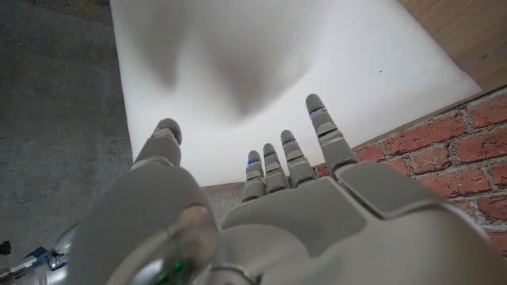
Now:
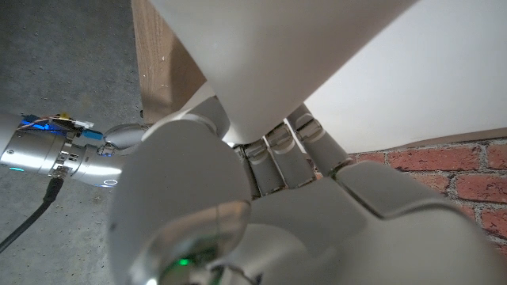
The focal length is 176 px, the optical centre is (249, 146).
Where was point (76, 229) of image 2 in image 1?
out of view
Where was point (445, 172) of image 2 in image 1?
[440, 143]
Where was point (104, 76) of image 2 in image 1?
[85, 155]
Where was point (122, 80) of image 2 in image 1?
[104, 153]
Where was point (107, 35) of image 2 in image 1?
[80, 114]
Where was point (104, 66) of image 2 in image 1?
[82, 145]
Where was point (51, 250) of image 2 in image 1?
out of view
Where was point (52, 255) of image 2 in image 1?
out of view
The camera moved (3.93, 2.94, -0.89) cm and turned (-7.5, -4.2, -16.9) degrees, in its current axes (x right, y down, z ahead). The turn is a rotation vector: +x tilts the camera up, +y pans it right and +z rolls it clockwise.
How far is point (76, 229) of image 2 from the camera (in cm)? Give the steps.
Same point in image 1: out of view, so can't triangulate
Depth ≈ 69.1 cm
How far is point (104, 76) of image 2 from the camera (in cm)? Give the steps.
Same point in image 1: (85, 155)
Lens distortion: small, but non-square pixels can throw off triangulation
Depth ≈ 73.4 cm
